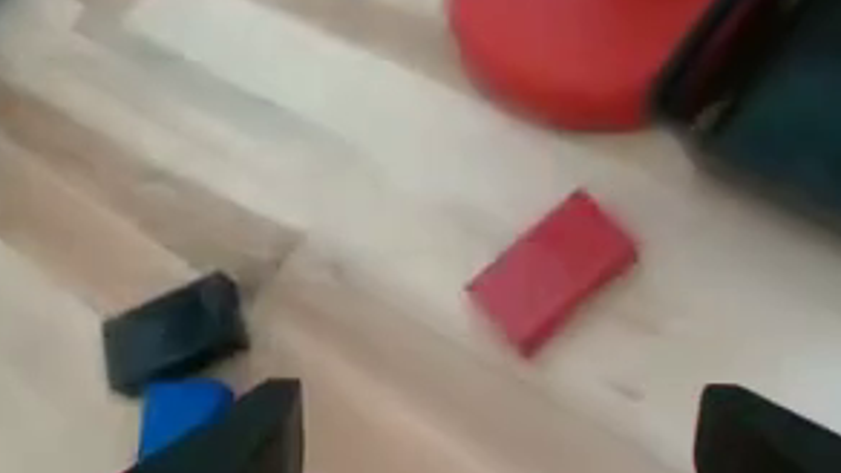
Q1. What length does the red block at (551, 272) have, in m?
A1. about 0.062 m

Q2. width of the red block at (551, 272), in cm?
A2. about 3.8 cm

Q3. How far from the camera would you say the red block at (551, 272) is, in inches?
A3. about 14.0 in

